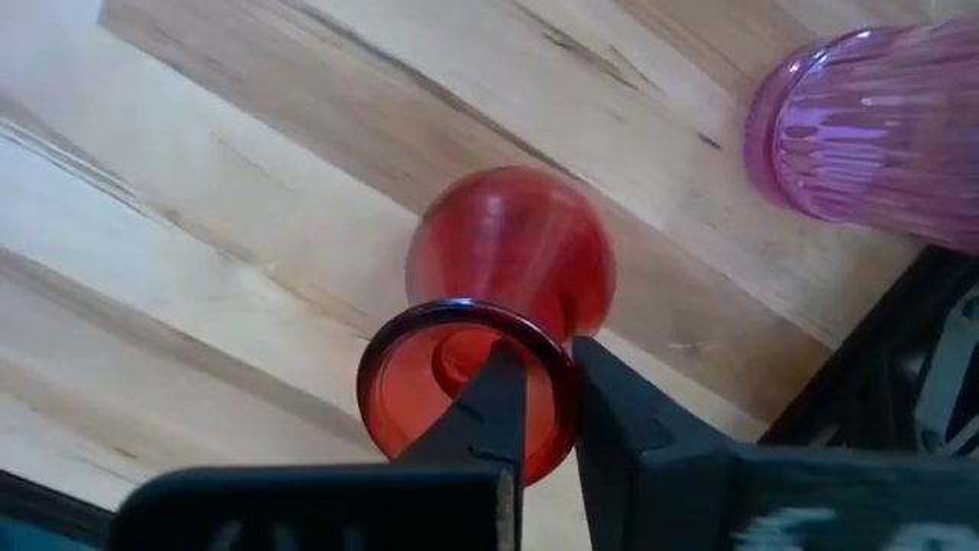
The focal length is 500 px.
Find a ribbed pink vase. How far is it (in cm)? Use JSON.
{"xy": [861, 147], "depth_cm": 14.4}
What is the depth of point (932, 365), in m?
0.183
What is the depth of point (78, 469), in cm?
20.5
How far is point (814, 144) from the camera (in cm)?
16.0
